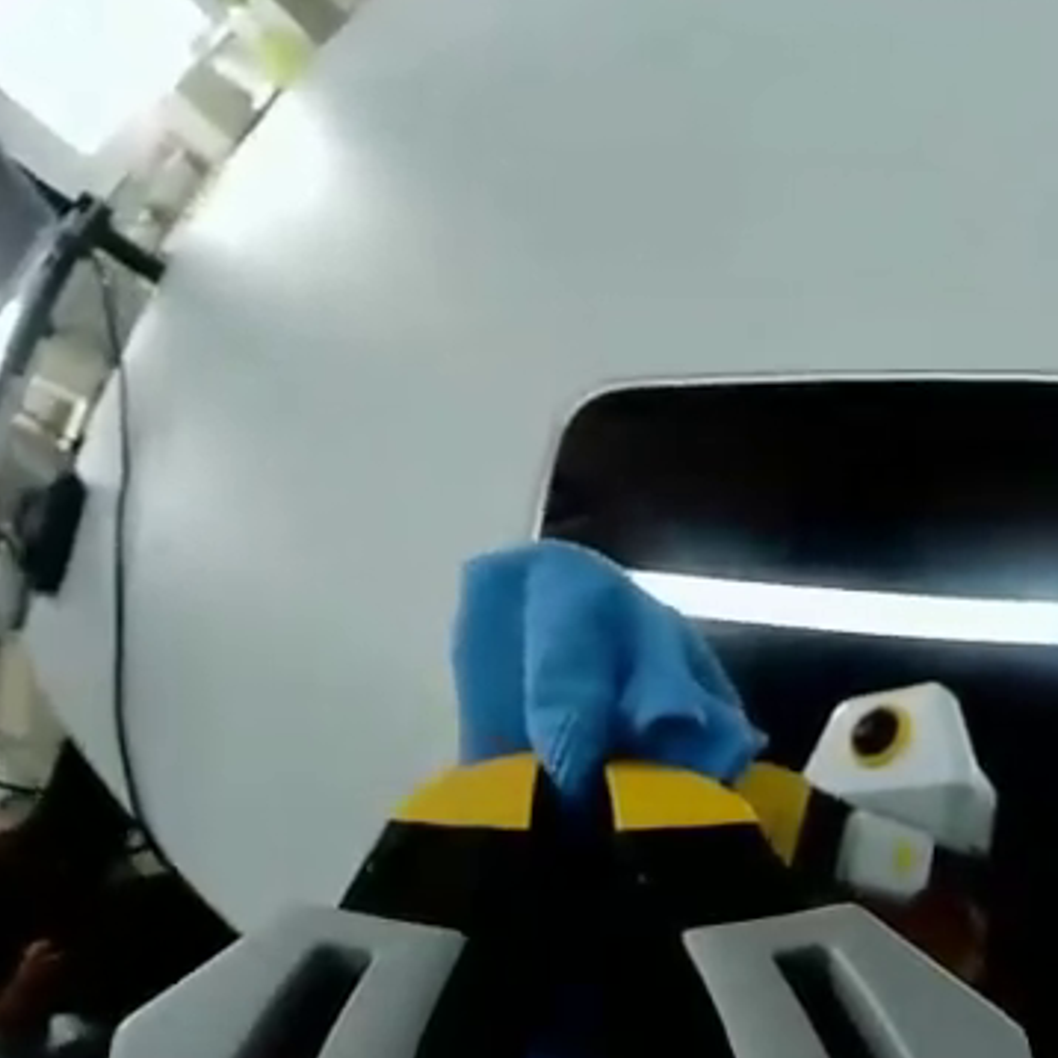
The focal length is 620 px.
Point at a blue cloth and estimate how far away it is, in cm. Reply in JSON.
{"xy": [583, 672], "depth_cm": 10.8}
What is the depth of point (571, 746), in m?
0.100
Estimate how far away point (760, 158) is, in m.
0.181
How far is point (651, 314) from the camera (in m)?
0.177
